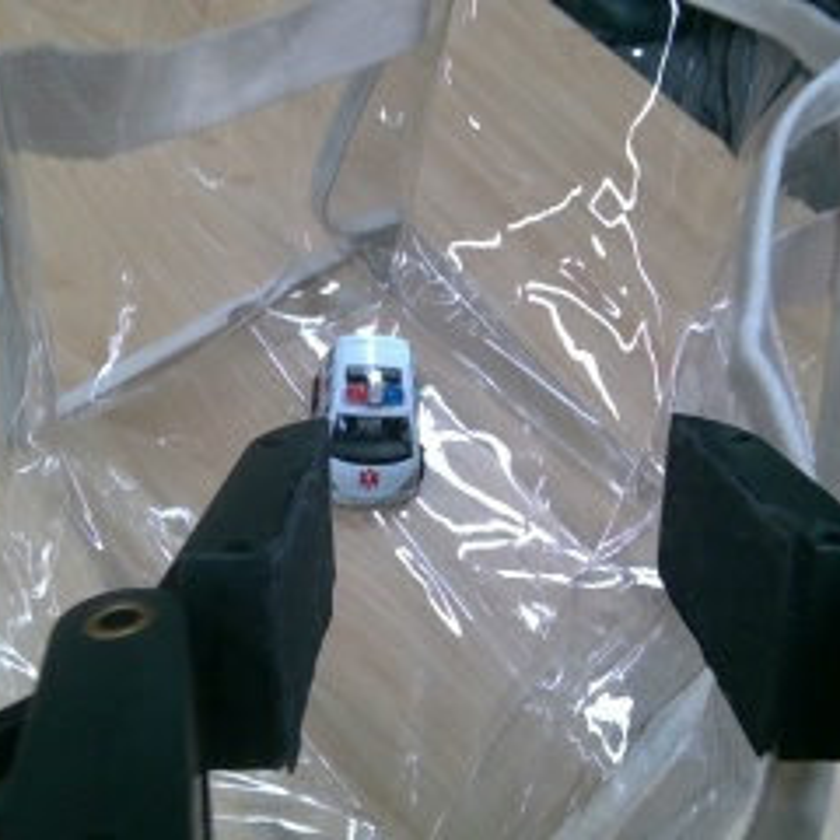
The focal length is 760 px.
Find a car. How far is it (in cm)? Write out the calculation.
Location: (369, 393)
Endpoints: (362, 336), (371, 504)
Span in pixels = sqrt((371 - 362)^2 + (504 - 336)^2) = 168 px
Real span ≈ 6.4 cm
Distance from the camera = focal length * real span / span in pixels = 760 * 6.4 / 168 = 29.0 cm
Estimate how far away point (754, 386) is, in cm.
9.7
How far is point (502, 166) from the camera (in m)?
0.401
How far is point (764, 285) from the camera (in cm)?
10.1
